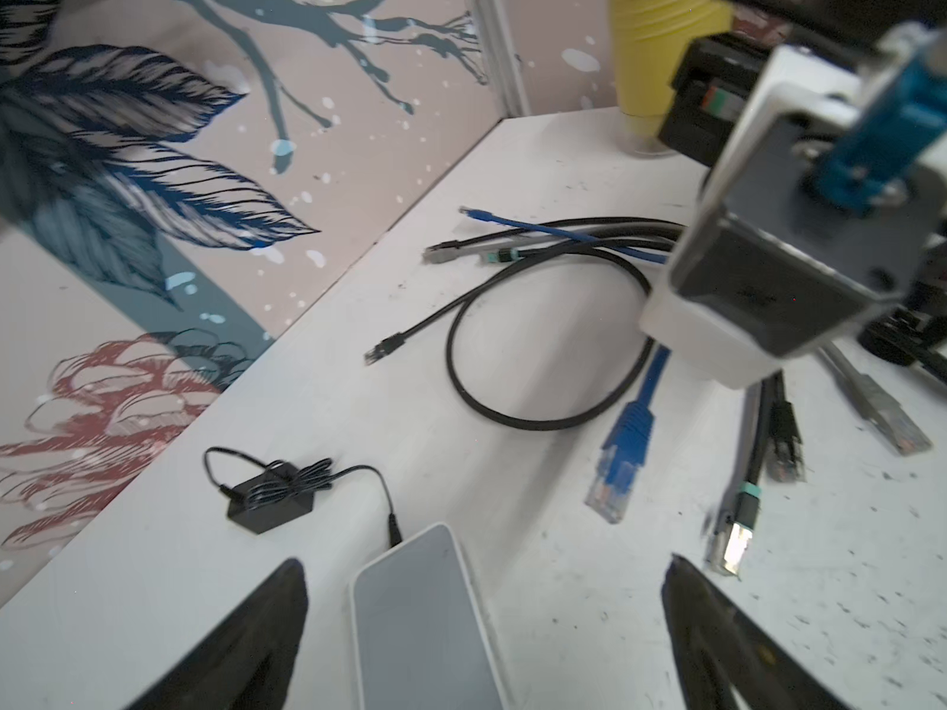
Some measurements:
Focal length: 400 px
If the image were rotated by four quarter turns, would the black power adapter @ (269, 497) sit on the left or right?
left
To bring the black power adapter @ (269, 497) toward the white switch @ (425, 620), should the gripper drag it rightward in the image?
yes
